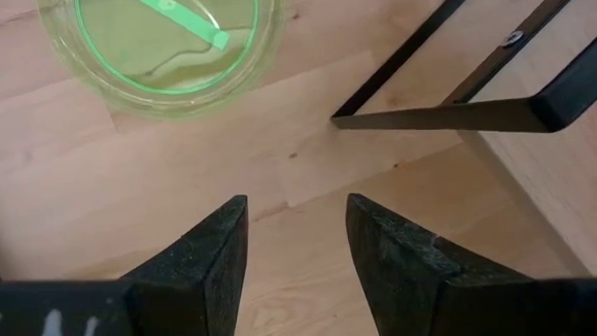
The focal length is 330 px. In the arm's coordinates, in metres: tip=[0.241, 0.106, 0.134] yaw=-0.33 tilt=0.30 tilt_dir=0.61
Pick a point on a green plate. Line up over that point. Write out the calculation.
Green plate: pixel (160, 27)
Going straight down, the gripper lands at: (249, 159)
Gap right in the image ~ -0.062 m
Gap up in the image ~ 0.094 m
Image right, in the arm's axes = (cos(yaw), sin(yaw)) = (cos(-0.33), sin(-0.33)) = (0.946, -0.324)
Image up, in the arm's axes = (-sin(yaw), cos(yaw)) = (0.324, 0.946)
Move = gap right * image right + gap up * image up = -0.062 * (0.946, -0.324) + 0.094 * (0.324, 0.946) = (-0.028, 0.109) m
New position = tip + move = (0.241, 0.106) + (-0.028, 0.109) = (0.213, 0.215) m
Distance to move = sqrt((-0.028)**2 + 0.109**2) = 0.113 m
Lined up before moving (within 0.02 m)? 0.113 >= 0.02, so no
